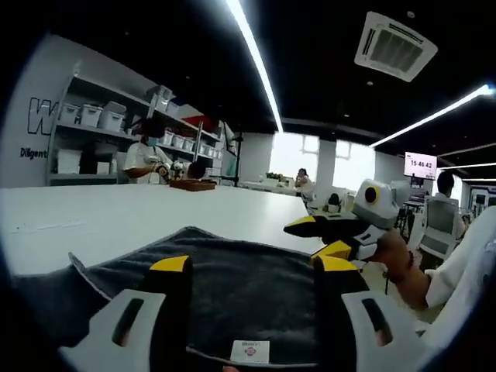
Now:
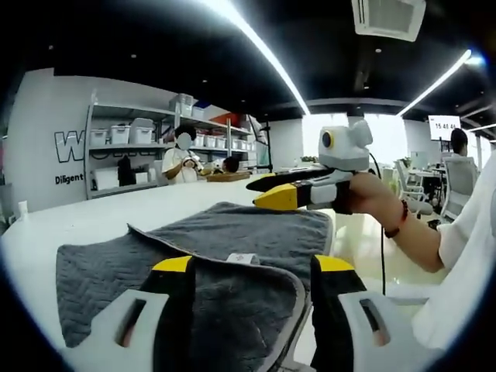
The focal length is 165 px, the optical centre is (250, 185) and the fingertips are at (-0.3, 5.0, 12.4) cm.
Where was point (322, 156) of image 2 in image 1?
[362, 208]
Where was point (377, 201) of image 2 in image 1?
[393, 253]
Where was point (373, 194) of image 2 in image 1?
[392, 246]
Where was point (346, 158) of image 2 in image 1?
[386, 217]
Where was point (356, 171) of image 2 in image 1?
[389, 229]
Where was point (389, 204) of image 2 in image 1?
[401, 254]
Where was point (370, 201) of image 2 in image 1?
[388, 253]
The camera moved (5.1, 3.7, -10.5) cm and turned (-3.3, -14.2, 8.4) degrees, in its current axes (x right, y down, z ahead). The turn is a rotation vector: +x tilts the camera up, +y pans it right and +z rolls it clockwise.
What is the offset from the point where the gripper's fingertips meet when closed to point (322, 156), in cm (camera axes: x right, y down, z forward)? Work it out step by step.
In image 1: (362, 208)
Lens distortion: too large to triangulate
Depth by eye: about 24.0 cm
Right of the camera: about 11.4 cm
Down from the camera: about -4.7 cm
Offset = (right, down, depth) - fingertips = (11.4, -4.7, 24.0) - (-0.3, 5.0, 12.4) = (11.7, -9.7, 11.6) cm
If I closed now, would that point be between the fingertips? no
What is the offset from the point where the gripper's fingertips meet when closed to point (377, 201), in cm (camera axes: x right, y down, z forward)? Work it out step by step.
In image 1: (393, 253)
Lens distortion: too large to triangulate
Depth by eye: about 18.8 cm
Right of the camera: about 18.6 cm
Down from the camera: about 2.4 cm
Offset = (right, down, depth) - fingertips = (18.6, 2.4, 18.8) - (-0.3, 5.0, 12.4) = (18.9, -2.6, 6.4) cm
If I closed now, would that point be between the fingertips? no
